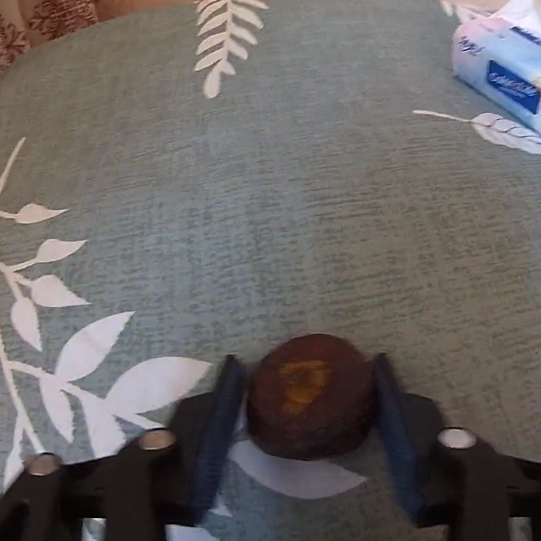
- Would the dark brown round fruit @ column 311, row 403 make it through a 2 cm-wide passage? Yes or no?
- no
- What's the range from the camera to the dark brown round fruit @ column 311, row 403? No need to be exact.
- 10 cm
